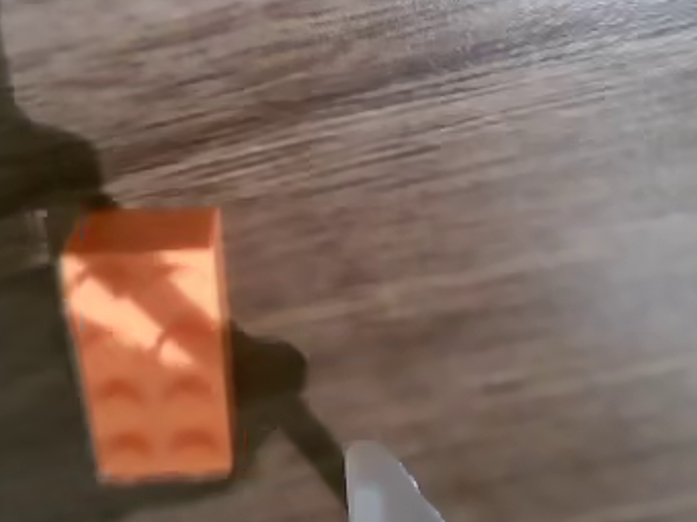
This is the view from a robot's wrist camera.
I'd like to know the width of the orange lego block. [inches]
~0.7 inches
How long is the orange lego block, as best you can tell? [inches]
~1.3 inches
